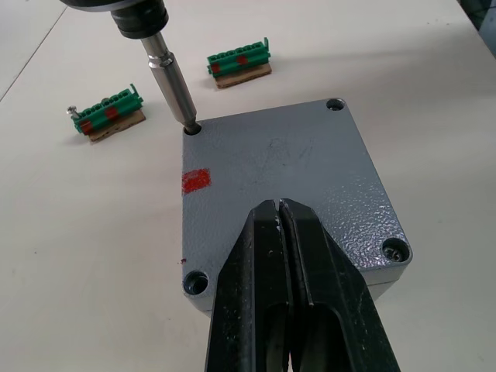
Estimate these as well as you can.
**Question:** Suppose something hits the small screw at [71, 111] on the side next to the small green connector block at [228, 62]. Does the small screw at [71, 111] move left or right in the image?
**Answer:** left

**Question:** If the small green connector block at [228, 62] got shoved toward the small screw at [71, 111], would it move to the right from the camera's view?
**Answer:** no

